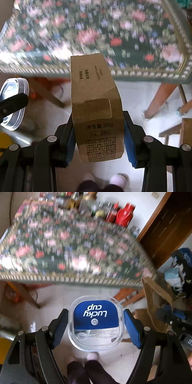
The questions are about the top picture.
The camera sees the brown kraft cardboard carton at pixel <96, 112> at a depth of 9.4 cm.
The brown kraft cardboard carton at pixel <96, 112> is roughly 3.7 cm across.
